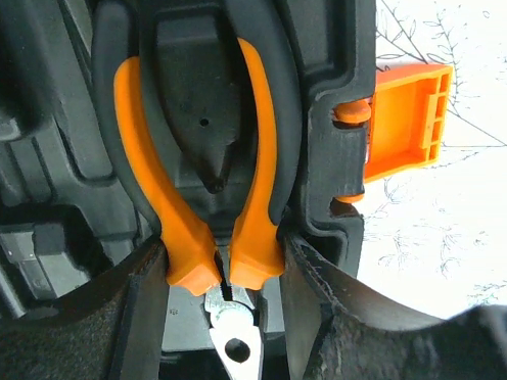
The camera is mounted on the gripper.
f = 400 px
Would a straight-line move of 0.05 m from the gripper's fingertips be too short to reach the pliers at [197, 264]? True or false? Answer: false
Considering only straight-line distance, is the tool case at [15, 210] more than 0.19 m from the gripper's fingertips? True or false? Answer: false
